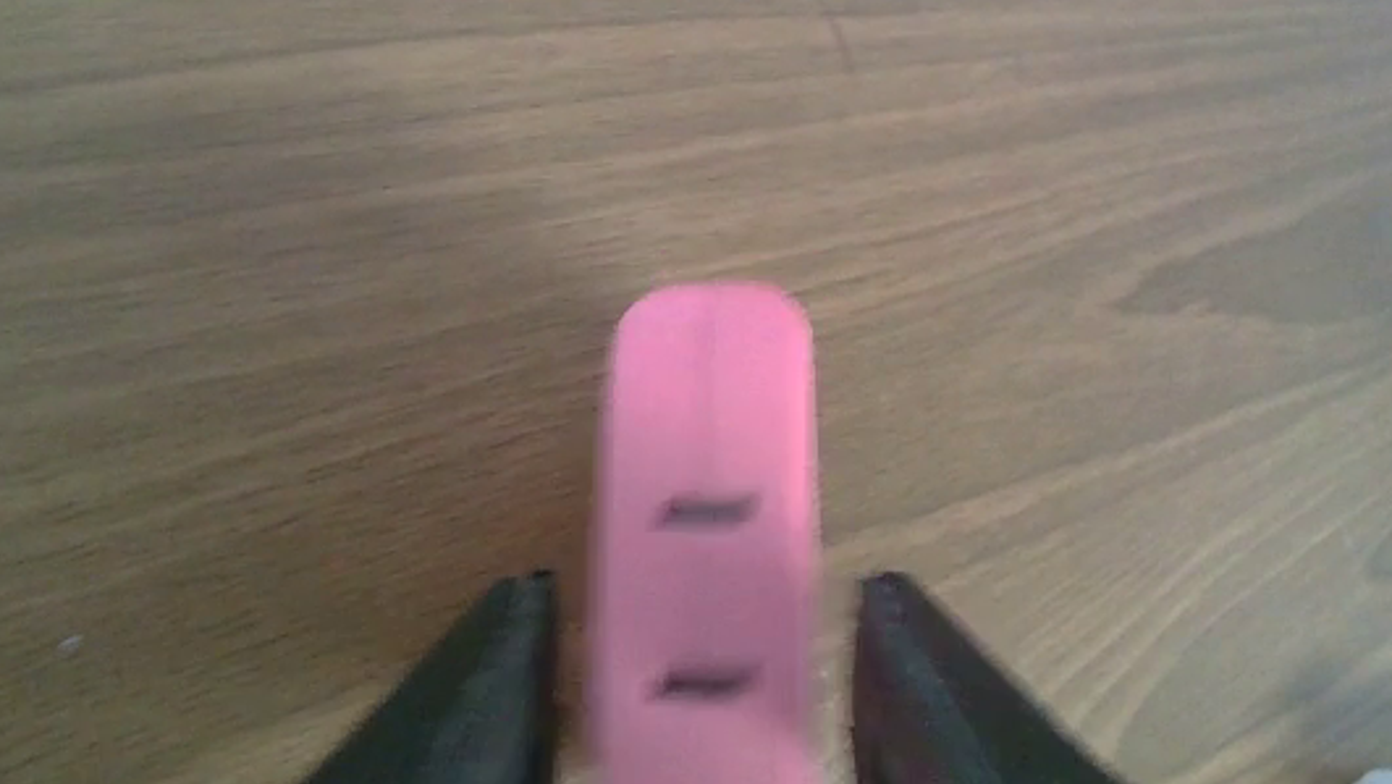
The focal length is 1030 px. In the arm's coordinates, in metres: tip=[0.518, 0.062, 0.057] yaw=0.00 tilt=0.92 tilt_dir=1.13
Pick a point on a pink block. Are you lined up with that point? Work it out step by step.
Pink block: pixel (706, 533)
Going straight down, the gripper lands at: (701, 639)
Offset right in the image ≈ -0.010 m
Offset up in the image ≈ 0.007 m
Image right, in the arm's axes = (cos(yaw), sin(yaw)) = (cos(0.00), sin(0.00)) = (1.000, 0.000)
Image up, in the arm's axes = (-sin(yaw), cos(yaw)) = (0.000, 1.000)
Move = offset right × image right + offset up × image up = -0.010 × (1.000, 0.000) + 0.007 × (0.000, 1.000) = (-0.010, 0.007) m
Target = tip + move = (0.518, 0.062) + (-0.010, 0.007) = (0.508, 0.069) m
Distance to move = √((-0.010)² + 0.007²) = 0.012 m
Lined up (within 0.02 m)? 0.012 < 0.02, so yes
